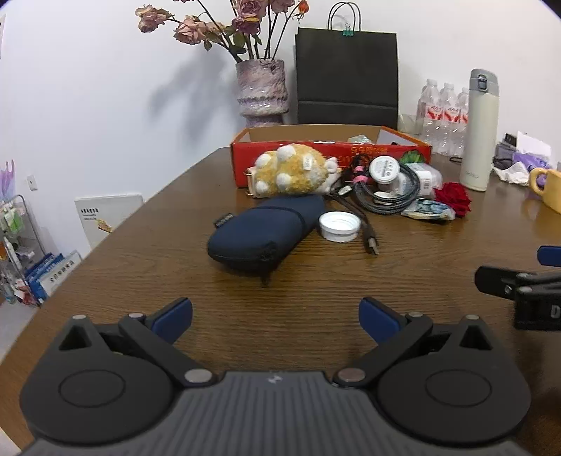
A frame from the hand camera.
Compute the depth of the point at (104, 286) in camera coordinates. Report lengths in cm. Seen from the camera, the point at (104, 286) lies at a depth of 20.4 cm.
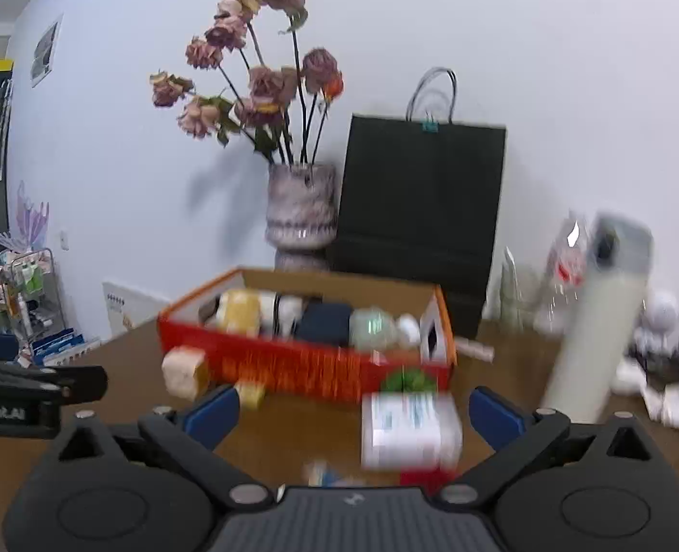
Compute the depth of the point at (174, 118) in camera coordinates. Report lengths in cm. Seen from the camera, the point at (174, 118) lies at a depth of 81.5 cm.
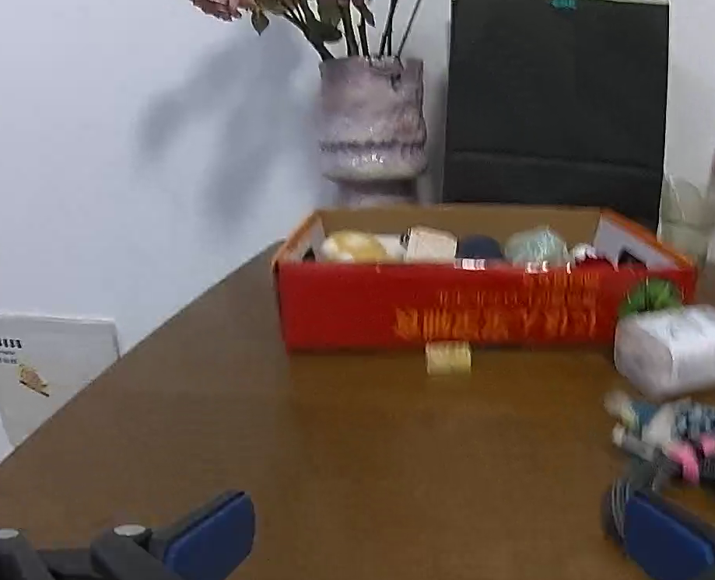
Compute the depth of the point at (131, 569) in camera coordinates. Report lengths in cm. Seen from the camera, the point at (131, 569) lies at a depth of 7.9 cm.
